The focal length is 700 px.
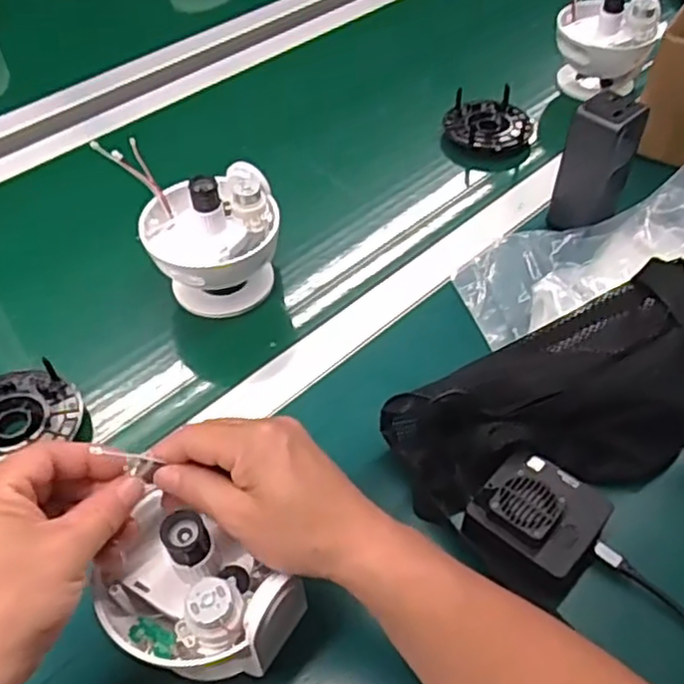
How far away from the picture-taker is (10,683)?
1.004 ft

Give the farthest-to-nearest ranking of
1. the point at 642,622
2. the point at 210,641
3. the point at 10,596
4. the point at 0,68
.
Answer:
1. the point at 0,68
2. the point at 642,622
3. the point at 210,641
4. the point at 10,596

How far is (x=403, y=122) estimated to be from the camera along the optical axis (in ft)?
2.769

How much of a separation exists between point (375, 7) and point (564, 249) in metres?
0.568

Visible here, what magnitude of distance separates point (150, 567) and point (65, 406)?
19.6 centimetres

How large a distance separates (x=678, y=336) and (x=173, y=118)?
64.0cm

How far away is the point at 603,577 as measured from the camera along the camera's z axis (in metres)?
0.467

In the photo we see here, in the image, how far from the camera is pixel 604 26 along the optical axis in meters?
0.785

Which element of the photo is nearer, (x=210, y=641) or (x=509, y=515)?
(x=210, y=641)

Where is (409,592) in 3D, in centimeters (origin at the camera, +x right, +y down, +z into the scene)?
(3.4, 12.7, 34.8)

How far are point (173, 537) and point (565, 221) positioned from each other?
47.1 centimetres

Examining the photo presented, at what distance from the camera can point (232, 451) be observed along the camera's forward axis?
0.368 meters

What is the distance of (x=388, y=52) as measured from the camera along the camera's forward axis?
0.957m

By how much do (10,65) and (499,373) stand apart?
0.933 meters

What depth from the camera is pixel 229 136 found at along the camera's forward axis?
2.769ft

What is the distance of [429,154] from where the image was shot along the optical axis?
78.9cm

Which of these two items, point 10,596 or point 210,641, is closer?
point 10,596

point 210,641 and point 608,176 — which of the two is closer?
point 210,641

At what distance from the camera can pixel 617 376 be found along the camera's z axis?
48.9 centimetres

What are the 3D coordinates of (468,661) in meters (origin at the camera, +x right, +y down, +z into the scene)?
(0.064, 0.163, 0.349)

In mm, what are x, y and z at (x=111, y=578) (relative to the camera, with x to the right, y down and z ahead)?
(-135, 139, 407)

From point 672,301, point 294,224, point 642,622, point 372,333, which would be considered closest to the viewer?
point 642,622

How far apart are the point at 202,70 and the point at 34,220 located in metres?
0.293
